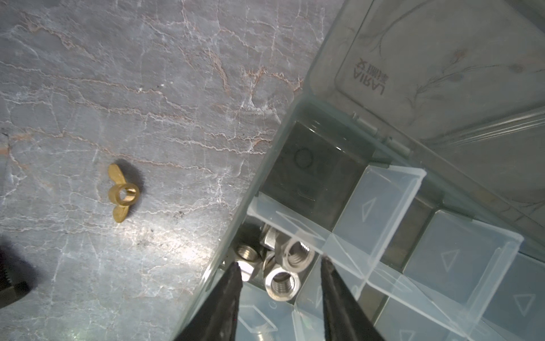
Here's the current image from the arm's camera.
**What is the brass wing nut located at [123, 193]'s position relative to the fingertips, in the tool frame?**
0.116 m to the left / 0.009 m up / 0.054 m forward

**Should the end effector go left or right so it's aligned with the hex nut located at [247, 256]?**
left

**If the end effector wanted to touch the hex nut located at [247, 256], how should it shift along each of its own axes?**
0.026 m to the left / 0.029 m down / 0.035 m forward

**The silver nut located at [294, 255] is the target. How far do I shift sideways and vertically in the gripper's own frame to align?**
0.007 m to the right / 0.024 m down

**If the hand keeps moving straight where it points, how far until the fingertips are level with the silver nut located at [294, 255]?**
0.033 m

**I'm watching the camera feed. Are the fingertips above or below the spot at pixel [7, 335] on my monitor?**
above

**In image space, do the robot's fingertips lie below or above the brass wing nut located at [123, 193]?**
below

